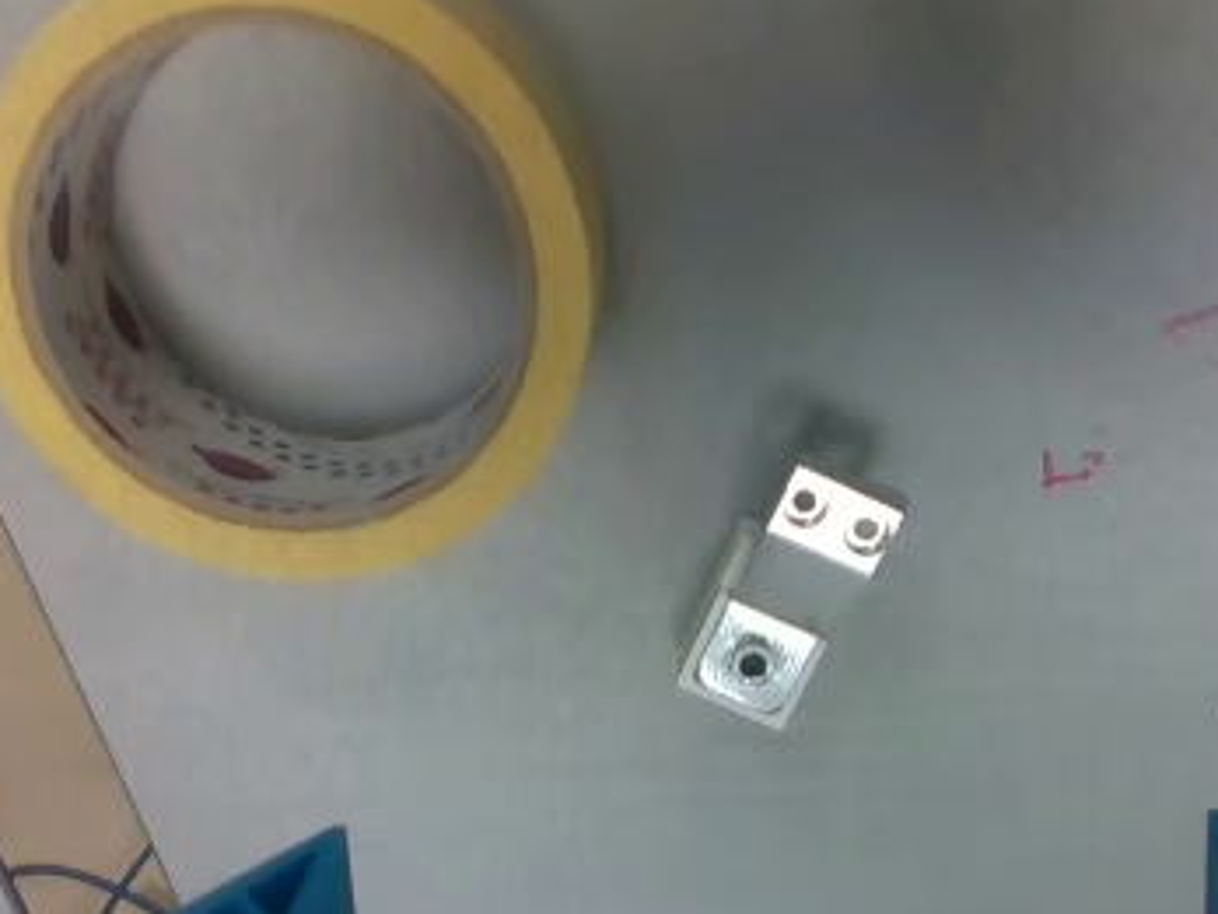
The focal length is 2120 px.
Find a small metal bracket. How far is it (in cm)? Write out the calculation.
Location: (789, 583)
Endpoints: (725, 555), (834, 619)
Size in pixels = sqrt((834 - 725)^2 + (619 - 555)^2) = 126 px
Actual size: about 2.4 cm
Distance from the camera = focal length * actual size / size in pixels = 2120 * 2.4 / 126 = 40.4 cm
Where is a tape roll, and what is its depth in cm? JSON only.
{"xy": [197, 471], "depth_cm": 37.5}
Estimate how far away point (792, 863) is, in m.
0.46
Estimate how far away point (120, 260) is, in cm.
39.8
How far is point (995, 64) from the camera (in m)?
0.39
